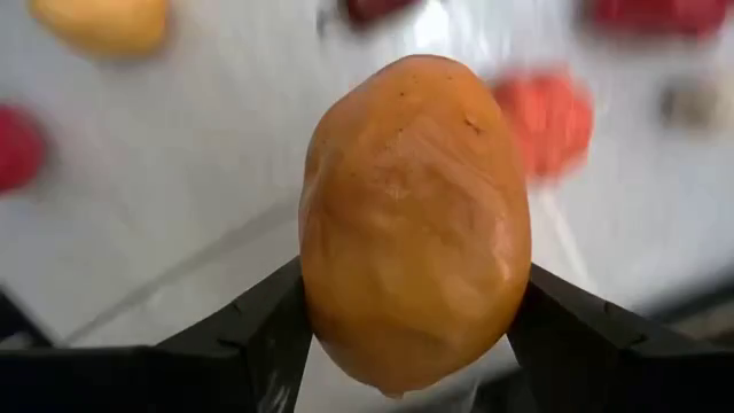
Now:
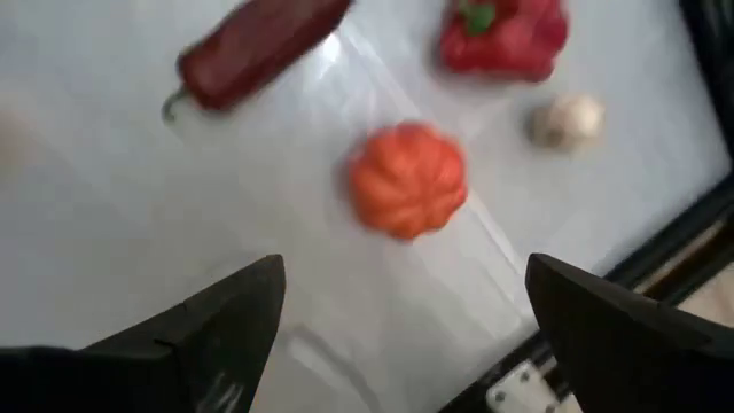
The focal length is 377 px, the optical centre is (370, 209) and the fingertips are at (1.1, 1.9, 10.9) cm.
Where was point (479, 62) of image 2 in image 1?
[636, 19]
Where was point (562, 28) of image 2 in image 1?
out of view
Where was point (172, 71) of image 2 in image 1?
out of view
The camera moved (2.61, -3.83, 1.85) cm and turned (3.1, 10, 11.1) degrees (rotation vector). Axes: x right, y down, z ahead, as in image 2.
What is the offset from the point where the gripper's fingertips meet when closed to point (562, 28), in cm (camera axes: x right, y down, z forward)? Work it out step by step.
In image 1: out of view, so can't triangulate
Depth by eye ≈ 23.7 cm
Right of the camera ≈ 12.2 cm
Down from the camera ≈ -11.6 cm
From the fingertips = (right, down, depth) - fingertips = (12.2, -11.6, 23.7) - (1.1, 1.9, 10.9) = (11.1, -13.5, 12.8) cm
Would the fingertips close on that exact spot? no
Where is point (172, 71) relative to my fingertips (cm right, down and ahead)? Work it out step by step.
In image 1: out of view, so can't triangulate
Depth by eye ≈ 23.7 cm
Right of the camera ≈ -12.6 cm
Down from the camera ≈ -8.8 cm
From the fingertips = (right, down, depth) - fingertips = (-12.6, -8.8, 23.7) - (1.1, 1.9, 10.9) = (-13.7, -10.7, 12.8) cm
Would the fingertips close on that exact spot? no
